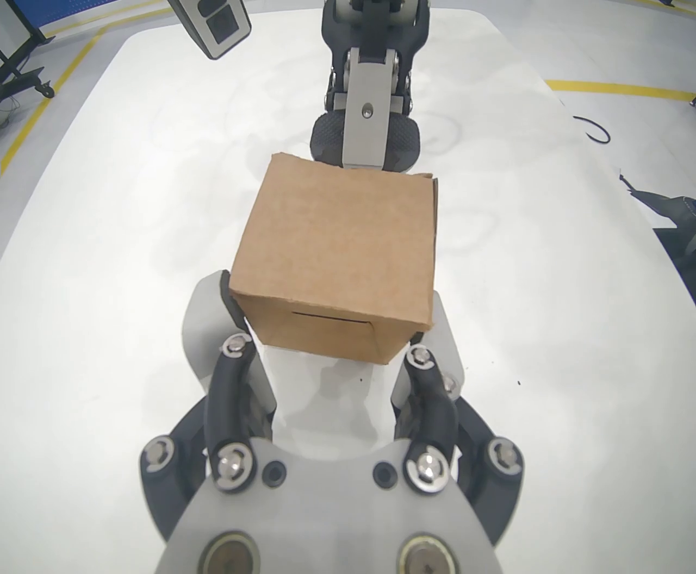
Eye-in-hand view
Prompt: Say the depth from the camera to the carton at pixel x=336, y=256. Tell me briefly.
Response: It's about 9.8 cm away.

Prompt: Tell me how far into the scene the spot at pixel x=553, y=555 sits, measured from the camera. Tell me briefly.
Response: It's roughly 11.8 cm from the lens.

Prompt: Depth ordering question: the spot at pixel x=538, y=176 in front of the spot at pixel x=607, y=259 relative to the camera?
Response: Nope.

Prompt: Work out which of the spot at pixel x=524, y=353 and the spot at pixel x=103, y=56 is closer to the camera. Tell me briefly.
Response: It looks like the spot at pixel x=524, y=353 is nearer.

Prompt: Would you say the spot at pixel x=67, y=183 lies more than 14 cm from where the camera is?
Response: Yep.

